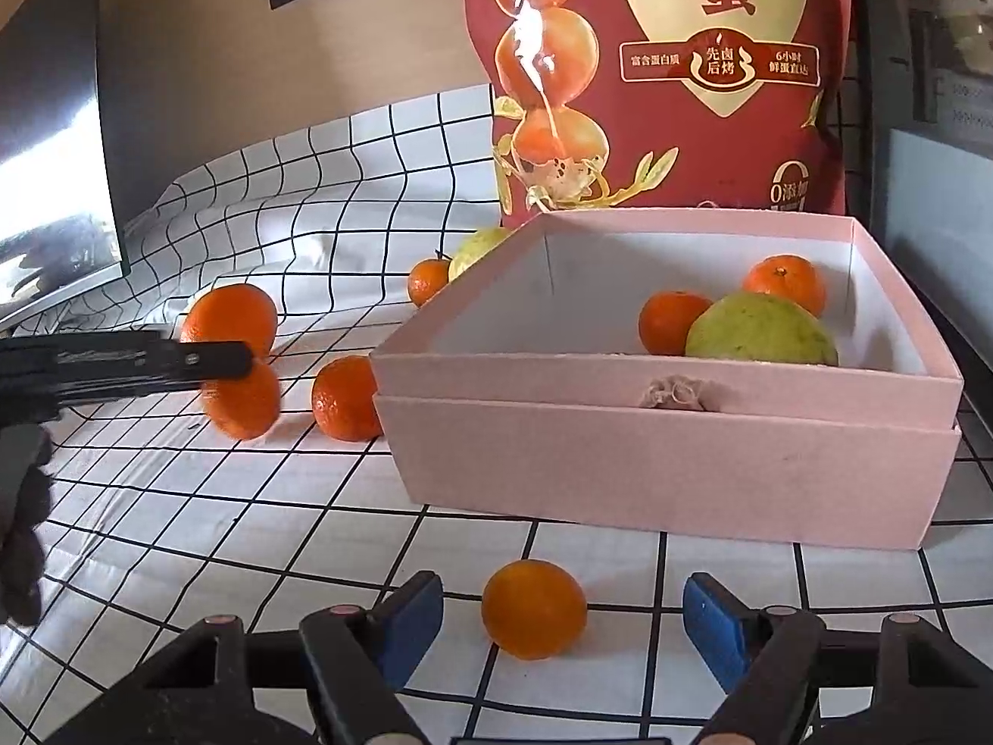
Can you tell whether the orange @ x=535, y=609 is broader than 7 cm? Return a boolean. False
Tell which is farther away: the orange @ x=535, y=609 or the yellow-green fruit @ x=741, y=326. The yellow-green fruit is more distant.
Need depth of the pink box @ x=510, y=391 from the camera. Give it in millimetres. Around 181 mm.
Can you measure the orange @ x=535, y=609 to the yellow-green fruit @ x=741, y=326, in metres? Somewhere around 0.131 m.
